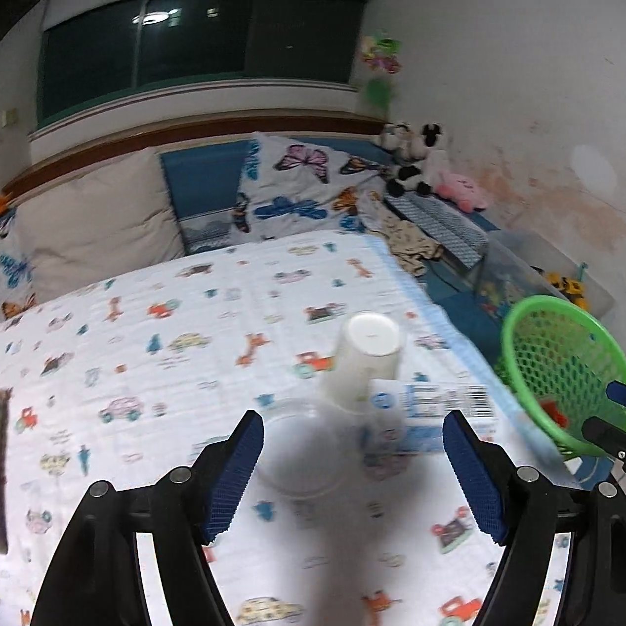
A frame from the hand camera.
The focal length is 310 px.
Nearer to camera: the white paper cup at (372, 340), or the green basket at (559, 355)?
The white paper cup is closer to the camera.
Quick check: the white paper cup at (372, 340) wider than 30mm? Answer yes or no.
Yes.
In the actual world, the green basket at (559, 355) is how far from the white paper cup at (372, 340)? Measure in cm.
About 42.9cm.
